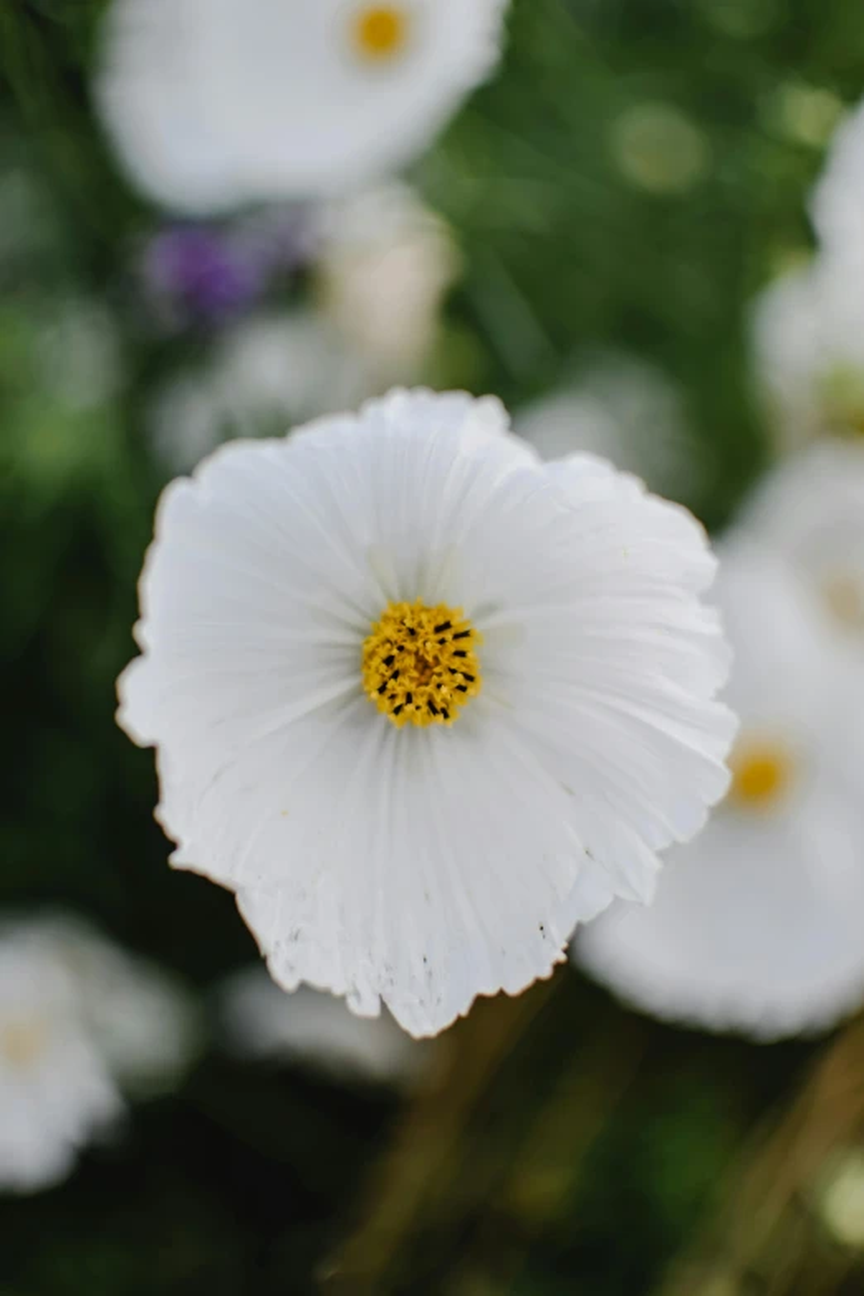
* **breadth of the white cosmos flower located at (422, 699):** 6.5 centimeters
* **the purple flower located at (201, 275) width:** 2.3 centimeters
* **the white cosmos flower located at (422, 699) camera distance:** 20.4 centimeters
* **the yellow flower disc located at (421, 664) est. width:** 1.3 centimeters
